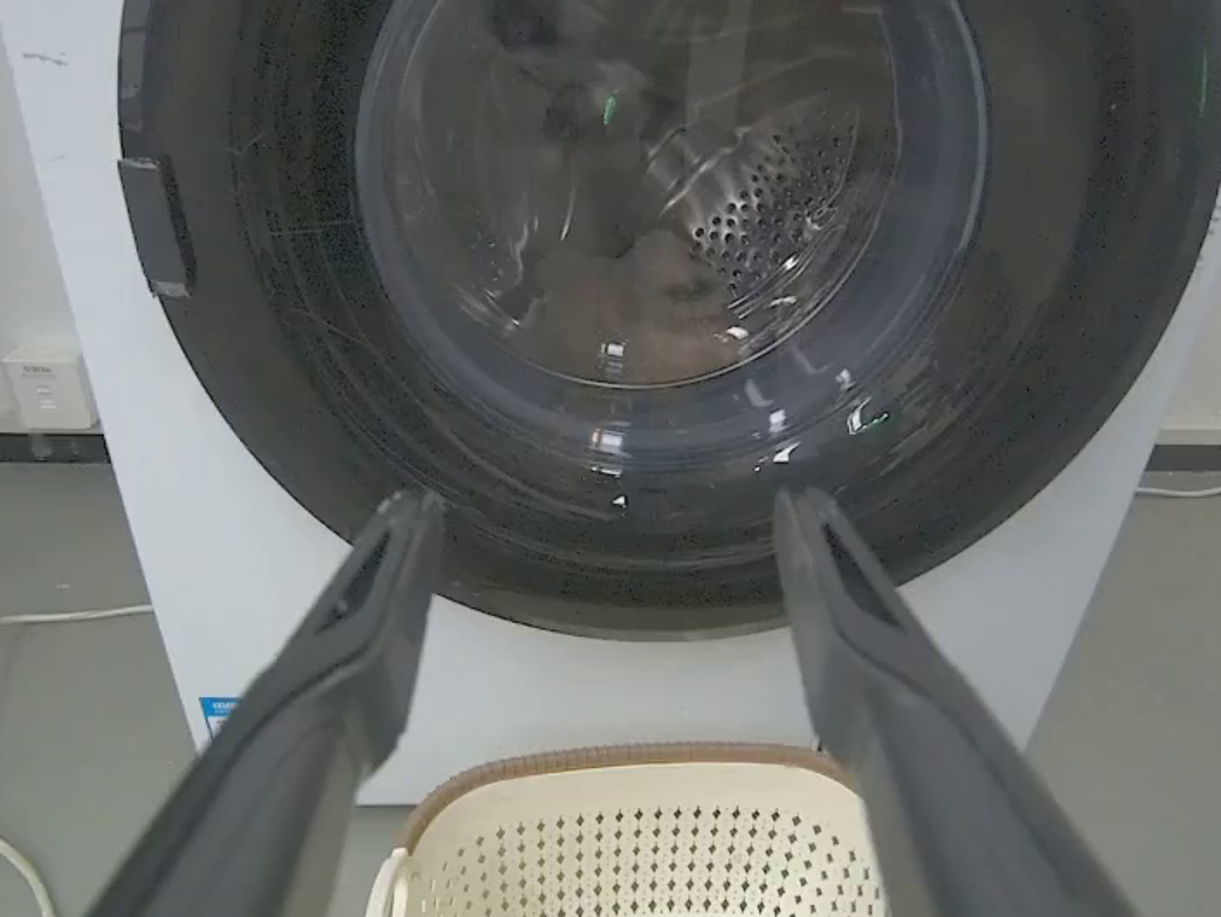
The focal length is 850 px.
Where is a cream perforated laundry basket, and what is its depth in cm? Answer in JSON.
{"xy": [626, 900], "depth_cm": 58.1}
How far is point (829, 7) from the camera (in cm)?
39.6
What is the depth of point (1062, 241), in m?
0.40
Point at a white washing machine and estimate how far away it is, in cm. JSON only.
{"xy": [633, 191], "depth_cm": 45.3}
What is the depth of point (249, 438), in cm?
43.9
